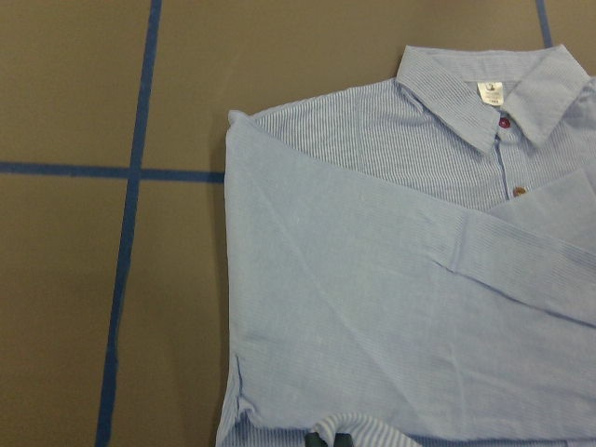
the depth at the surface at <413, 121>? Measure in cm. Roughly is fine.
I'd say 40 cm.
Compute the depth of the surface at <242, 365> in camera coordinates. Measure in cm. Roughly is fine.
Roughly 31 cm.
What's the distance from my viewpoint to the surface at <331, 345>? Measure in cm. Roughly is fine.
Maybe 32 cm.
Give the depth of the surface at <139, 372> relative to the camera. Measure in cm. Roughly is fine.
Looks like 32 cm.
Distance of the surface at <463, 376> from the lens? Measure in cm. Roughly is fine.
The camera is 34 cm from the surface at <463, 376>.
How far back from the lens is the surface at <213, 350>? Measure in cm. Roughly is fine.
Depth: 32 cm.
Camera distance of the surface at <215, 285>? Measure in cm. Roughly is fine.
About 34 cm from the camera.
